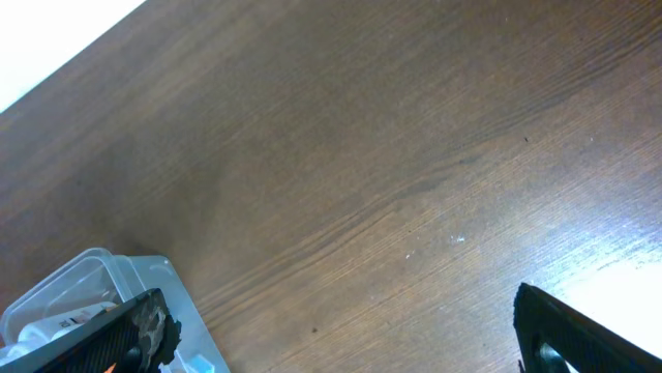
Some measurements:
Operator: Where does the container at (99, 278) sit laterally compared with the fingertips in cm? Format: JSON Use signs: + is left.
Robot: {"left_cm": 23.0}
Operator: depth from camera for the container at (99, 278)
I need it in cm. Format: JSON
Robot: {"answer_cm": 33.2}
